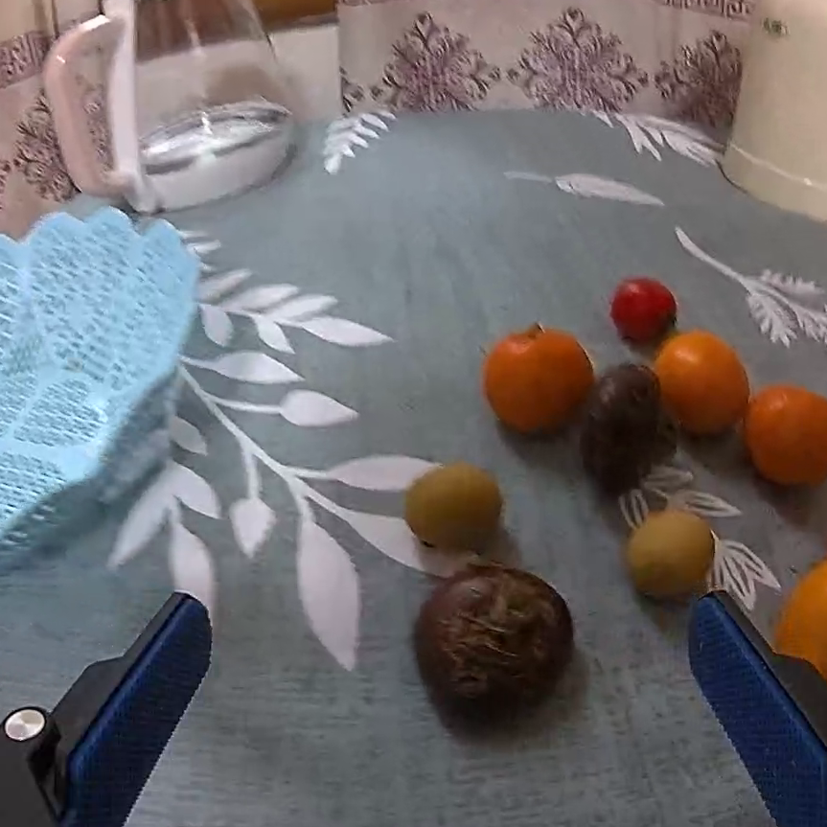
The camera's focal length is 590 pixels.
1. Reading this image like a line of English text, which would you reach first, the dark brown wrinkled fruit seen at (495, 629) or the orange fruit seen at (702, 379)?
the dark brown wrinkled fruit
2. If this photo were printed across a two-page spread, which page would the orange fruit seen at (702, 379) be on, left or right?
right
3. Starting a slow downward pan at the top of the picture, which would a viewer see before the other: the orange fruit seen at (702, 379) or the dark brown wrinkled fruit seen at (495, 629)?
the orange fruit
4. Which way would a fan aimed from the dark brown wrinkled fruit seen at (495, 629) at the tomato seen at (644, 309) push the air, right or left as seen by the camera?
right
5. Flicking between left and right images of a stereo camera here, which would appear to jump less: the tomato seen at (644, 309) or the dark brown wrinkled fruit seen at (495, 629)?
the tomato
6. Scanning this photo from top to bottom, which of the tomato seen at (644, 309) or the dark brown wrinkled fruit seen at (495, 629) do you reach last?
the dark brown wrinkled fruit
